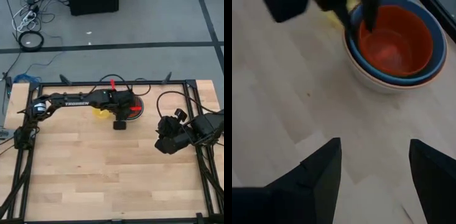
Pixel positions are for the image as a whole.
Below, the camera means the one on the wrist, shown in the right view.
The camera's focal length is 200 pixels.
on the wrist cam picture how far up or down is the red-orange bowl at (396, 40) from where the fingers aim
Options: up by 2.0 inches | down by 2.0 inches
up by 2.0 inches
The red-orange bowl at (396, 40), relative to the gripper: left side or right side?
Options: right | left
right
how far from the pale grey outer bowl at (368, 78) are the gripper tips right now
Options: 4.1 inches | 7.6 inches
7.6 inches
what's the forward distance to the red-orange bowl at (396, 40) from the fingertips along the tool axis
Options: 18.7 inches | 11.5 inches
11.5 inches
